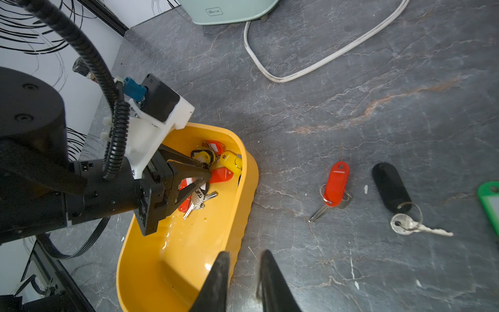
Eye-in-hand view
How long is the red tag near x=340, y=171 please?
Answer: The estimated length of the red tag near x=340, y=171 is 4.9 cm.
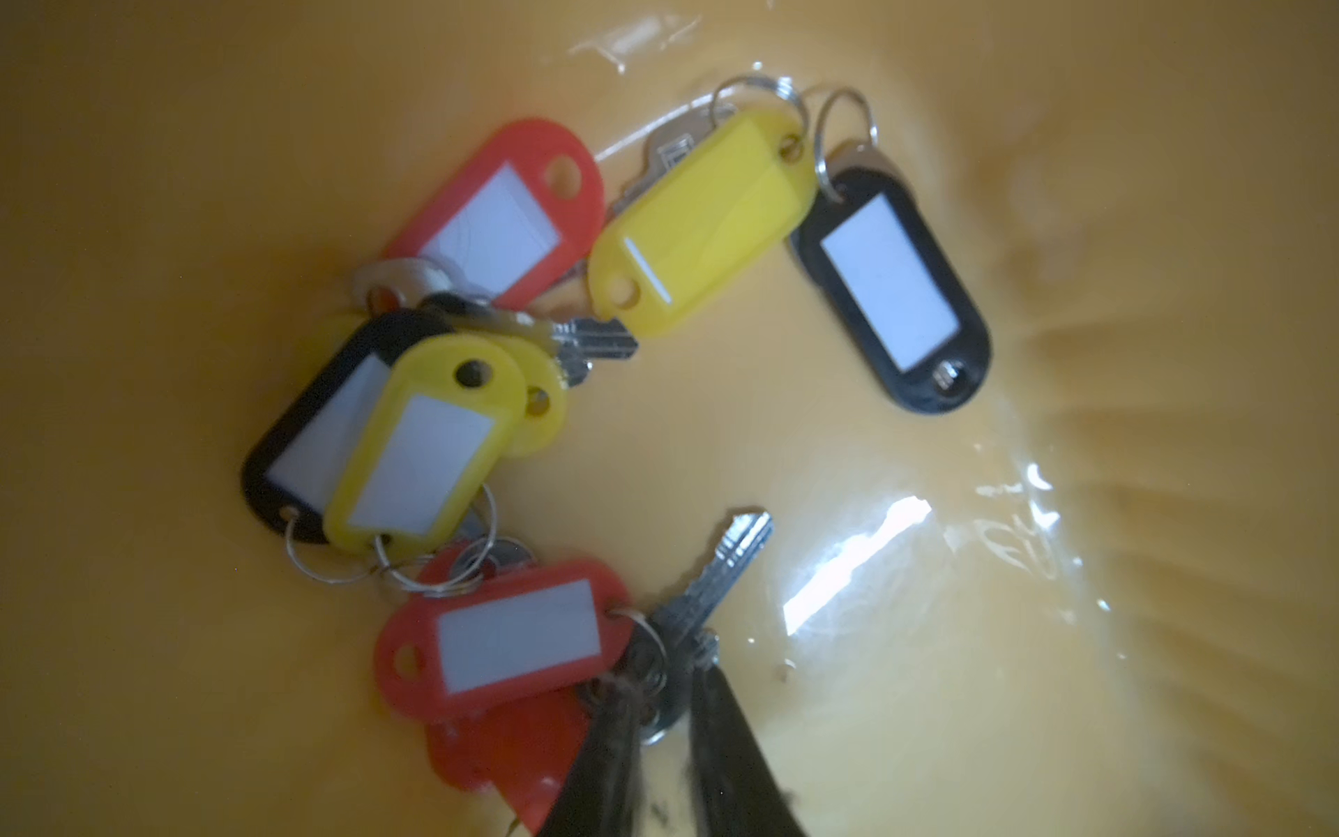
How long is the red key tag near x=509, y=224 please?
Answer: The estimated length of the red key tag near x=509, y=224 is 3.2 cm.
